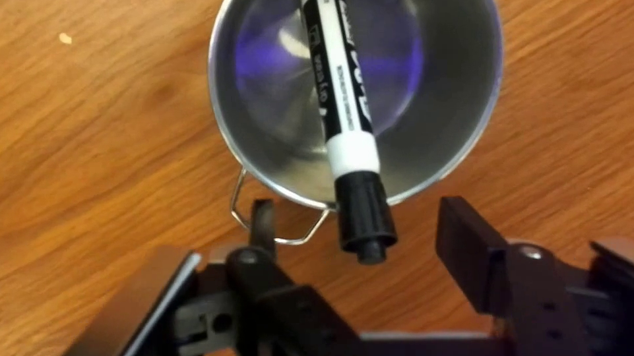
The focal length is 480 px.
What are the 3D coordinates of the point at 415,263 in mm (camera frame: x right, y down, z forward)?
(51, 45, 261)

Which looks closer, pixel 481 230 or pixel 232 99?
pixel 481 230

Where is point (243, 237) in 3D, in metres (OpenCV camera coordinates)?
(-0.038, 0.031, 0.248)

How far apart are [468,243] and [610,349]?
43 millimetres

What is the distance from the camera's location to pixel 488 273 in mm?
139

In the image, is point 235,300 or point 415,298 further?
point 415,298

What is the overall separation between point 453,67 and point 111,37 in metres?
0.150

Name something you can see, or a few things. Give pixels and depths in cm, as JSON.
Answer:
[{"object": "small grey metal pot", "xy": [459, 39], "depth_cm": 18.0}, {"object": "marker", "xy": [341, 78], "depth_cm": 16.8}, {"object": "reddish-brown desk", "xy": [21, 143], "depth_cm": 22.4}]

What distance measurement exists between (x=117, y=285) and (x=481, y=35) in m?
0.208

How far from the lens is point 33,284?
0.245 m

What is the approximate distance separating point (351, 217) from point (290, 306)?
0.172 ft

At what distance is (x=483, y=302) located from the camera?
144mm

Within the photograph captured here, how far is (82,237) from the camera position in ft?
0.787

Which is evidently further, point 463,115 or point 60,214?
point 60,214

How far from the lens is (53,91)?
0.219m

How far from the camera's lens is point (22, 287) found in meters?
0.244

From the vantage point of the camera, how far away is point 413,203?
9.93 inches

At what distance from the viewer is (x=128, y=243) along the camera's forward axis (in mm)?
243
